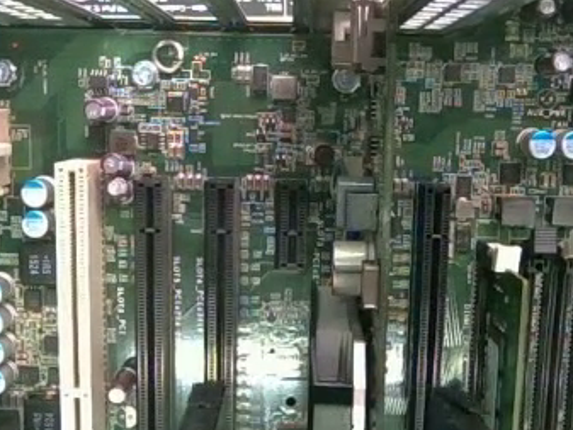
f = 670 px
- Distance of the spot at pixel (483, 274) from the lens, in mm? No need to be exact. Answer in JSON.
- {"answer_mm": 196}
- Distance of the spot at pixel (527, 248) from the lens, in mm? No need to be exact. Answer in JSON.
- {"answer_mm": 186}
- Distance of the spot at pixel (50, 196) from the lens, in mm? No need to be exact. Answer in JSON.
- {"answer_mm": 195}
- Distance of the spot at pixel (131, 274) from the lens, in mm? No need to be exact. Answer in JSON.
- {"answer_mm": 203}
